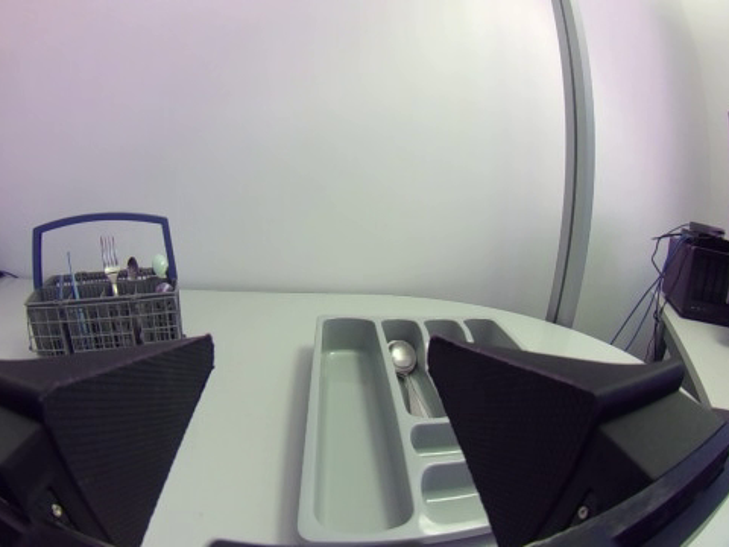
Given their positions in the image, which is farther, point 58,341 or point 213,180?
point 213,180

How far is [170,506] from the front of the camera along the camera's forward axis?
20.5 cm

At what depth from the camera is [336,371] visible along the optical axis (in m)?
0.464

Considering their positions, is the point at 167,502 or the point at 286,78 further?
the point at 286,78

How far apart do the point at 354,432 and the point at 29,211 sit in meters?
1.048

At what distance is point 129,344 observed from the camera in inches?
14.13

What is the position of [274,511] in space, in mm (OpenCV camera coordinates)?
(-67, 198, 228)

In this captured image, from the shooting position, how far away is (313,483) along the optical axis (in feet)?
0.740

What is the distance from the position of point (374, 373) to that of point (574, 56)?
0.738 meters

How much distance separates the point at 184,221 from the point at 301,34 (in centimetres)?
53.2

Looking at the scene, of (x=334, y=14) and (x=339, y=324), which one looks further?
(x=334, y=14)

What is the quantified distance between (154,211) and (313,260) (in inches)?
16.20

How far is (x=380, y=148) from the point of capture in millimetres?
763

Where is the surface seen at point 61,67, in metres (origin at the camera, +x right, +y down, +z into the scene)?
(-0.830, -0.575, 0.547)

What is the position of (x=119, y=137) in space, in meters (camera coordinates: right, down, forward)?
(-0.599, -0.335, 0.647)

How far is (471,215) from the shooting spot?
0.837 metres

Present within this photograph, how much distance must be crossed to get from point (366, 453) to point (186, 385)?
27.4cm

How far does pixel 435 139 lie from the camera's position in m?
0.776

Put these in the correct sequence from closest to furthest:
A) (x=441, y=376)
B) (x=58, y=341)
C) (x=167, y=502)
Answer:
(x=441, y=376), (x=167, y=502), (x=58, y=341)

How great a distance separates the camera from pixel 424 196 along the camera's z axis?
0.807m

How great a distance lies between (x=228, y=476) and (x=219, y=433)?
6.4 centimetres

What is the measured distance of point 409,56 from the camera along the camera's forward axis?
716 millimetres

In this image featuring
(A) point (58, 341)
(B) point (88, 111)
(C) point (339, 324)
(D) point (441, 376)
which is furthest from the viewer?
(B) point (88, 111)
